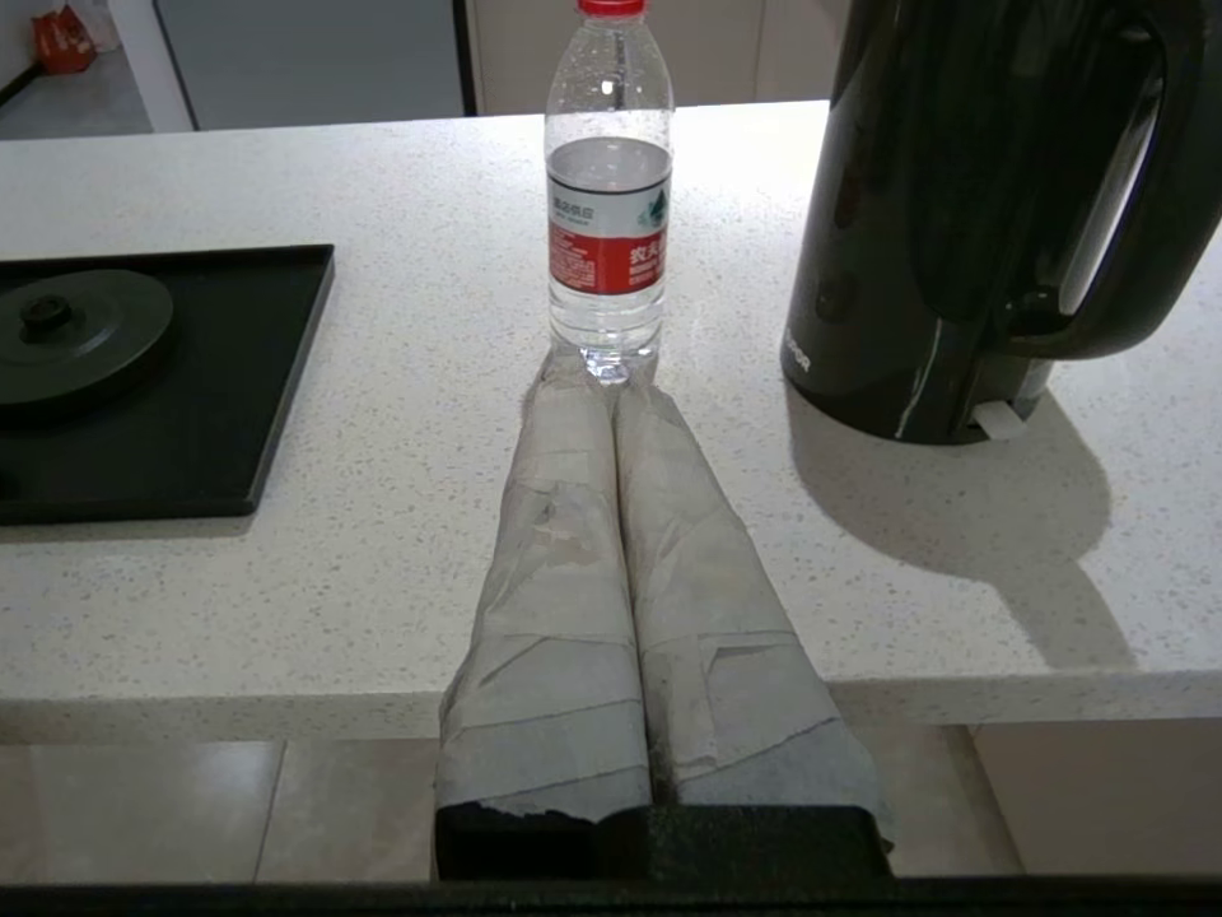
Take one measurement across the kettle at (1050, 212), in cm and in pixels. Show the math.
Physical size ≈ 15.4 cm
Edge pixels: (818, 165), (1208, 244)
Size in the image = sqrt((1208 - 818)^2 + (244 - 165)^2) = 398 px
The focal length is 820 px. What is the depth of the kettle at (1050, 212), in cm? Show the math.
Depth = focal length * physical size / size in the image = 820 * 15.4 / 398 = 31.7 cm
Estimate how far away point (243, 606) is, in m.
0.361
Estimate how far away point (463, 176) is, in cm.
64.5
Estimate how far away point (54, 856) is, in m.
1.153
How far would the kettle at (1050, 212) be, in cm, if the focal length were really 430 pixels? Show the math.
Depth = focal length * physical size / size in the image = 430 * 15.4 / 398 = 16.6 cm
